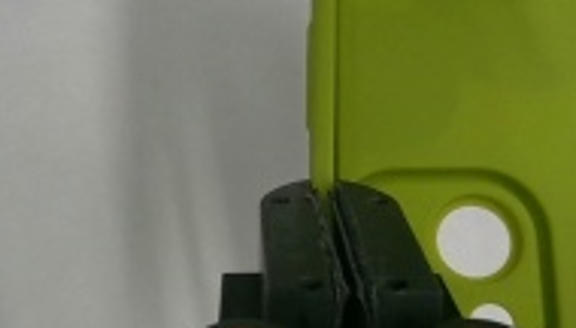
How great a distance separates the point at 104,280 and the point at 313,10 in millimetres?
89

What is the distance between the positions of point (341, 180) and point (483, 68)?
0.030 m

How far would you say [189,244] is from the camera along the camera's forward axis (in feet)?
0.555

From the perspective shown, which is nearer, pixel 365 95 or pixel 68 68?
pixel 365 95

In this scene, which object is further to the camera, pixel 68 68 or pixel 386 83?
pixel 68 68

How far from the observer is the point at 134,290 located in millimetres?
159

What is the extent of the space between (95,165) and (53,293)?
0.033 meters

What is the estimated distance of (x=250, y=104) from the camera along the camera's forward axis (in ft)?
0.616

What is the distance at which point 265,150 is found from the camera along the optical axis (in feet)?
0.611

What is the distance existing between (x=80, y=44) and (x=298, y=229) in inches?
4.16

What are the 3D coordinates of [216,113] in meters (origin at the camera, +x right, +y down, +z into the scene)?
(-0.020, -0.014, 0.182)

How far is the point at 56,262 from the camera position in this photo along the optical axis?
0.152 metres

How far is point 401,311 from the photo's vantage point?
0.074 metres

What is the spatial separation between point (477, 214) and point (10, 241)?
10.5 cm

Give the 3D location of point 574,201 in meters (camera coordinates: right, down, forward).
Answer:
(0.042, 0.006, 0.097)

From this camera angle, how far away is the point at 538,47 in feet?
0.349

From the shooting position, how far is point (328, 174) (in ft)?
0.314

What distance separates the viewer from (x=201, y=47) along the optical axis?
0.606ft

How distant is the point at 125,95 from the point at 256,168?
4.0cm

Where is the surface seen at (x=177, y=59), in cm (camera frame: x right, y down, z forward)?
(-3.0, -2.8, 18.0)
